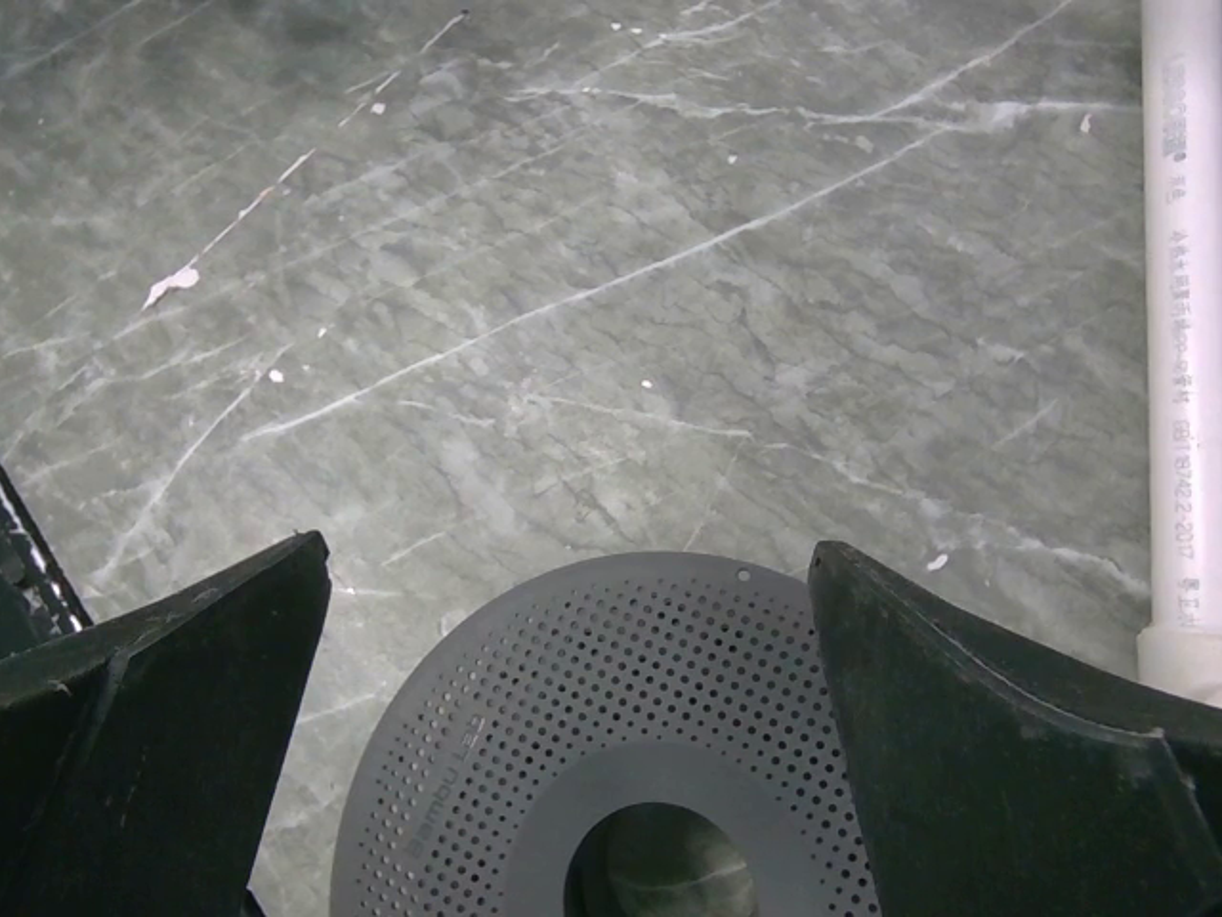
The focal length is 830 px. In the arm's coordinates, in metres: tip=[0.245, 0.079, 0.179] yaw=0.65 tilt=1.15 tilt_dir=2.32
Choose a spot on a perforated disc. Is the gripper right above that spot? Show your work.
Perforated disc: at (611, 726)
Going straight down, the gripper lands at: (654, 610)
Offset right in the image ~ -0.013 m
Offset up in the image ~ -0.034 m
Image right, in the arm's axes = (cos(yaw), sin(yaw)) = (cos(0.65), sin(0.65)) = (0.796, 0.605)
Image up, in the arm's axes = (-sin(yaw), cos(yaw)) = (-0.605, 0.796)
Move = offset right * image right + offset up * image up = -0.013 * (0.796, 0.605) + (-0.034) * (-0.605, 0.796) = (0.010, -0.035) m
Target = tip + move = (0.245, 0.079) + (0.010, -0.035) = (0.255, 0.044) m
Length of the move = sqrt(0.010**2 + (-0.035)**2) = 0.036 m
Lined up (within 0.02 m)? 0.036 >= 0.02, so no
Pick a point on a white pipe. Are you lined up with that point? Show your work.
White pipe: at (1196, 327)
Going straight down, the gripper lands at: (654, 610)
Offset right in the image ~ 0.178 m
Offset up in the image ~ 0.092 m
Image right, in the arm's axes = (cos(yaw), sin(yaw)) = (cos(0.65), sin(0.65)) = (0.796, 0.605)
Image up, in the arm's axes = (-sin(yaw), cos(yaw)) = (-0.605, 0.796)
Move = offset right * image right + offset up * image up = 0.178 * (0.796, 0.605) + 0.092 * (-0.605, 0.796) = (0.086, 0.181) m
Target = tip + move = (0.245, 0.079) + (0.086, 0.181) = (0.331, 0.260) m
Length of the move = sqrt(0.086**2 + 0.181**2) = 0.200 m
Lined up (within 0.02 m)? 0.200 >= 0.02, so no
